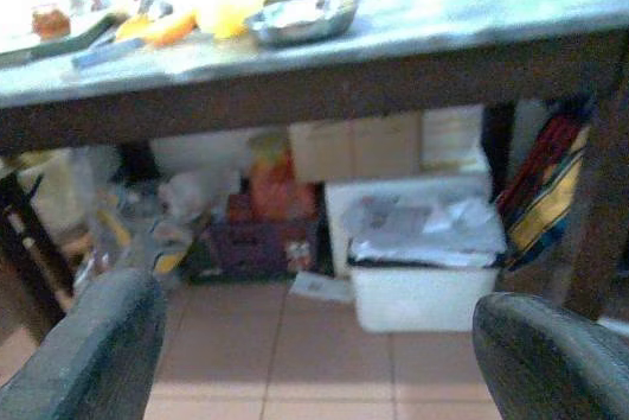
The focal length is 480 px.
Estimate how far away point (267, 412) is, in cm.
98.0
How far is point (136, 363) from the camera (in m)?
0.083
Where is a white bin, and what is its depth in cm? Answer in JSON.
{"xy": [398, 299], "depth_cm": 100.8}
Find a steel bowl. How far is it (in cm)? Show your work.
Location: (312, 18)
Edge pixels: (250, 30), (355, 10)
Span in pixels = sqrt((355 - 250)^2 + (30 - 10)^2) = 107 px
Physical span ≈ 12.5 cm
Depth = focal length * physical span / span in pixels = 480 * 12.5 / 107 = 56.1 cm
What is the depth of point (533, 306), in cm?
8.7
